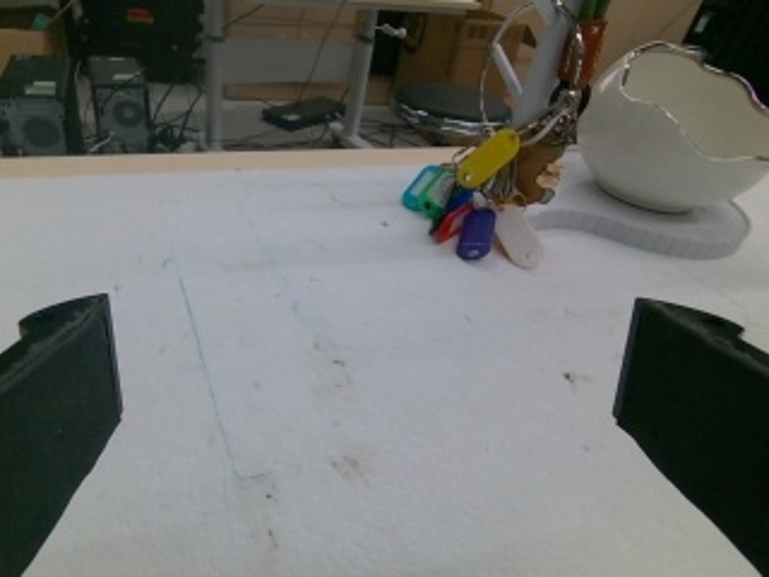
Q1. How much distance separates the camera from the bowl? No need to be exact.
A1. It's roughly 35 centimetres from the lens.

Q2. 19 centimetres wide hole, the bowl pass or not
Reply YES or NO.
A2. YES

